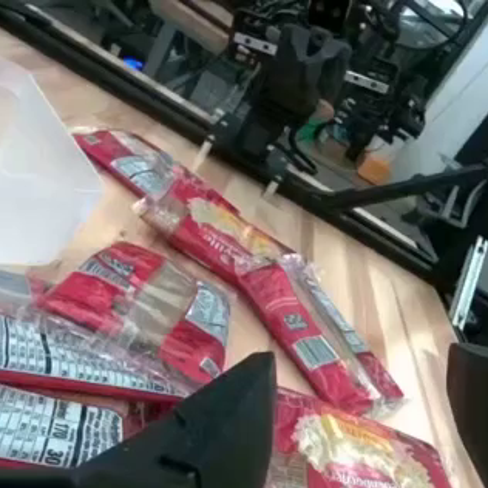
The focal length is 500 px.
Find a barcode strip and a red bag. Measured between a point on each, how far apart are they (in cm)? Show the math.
Barcode strip: at (314, 349), depth ≈ 41.8 cm
Red bag: at (128, 295), depth ≈ 30.1 cm
Difference across the image ≈ 12.2 cm
Depth difference = 41.8 - 30.1 = 11.7 cm
Straight-line distance = sqrt(difference across the image^2 + depth difference^2) = sqrt(12.2^2 + 11.7^2) = 16.9 cm
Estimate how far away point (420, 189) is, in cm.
73.8
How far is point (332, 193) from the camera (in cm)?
75.7
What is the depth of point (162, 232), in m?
0.436
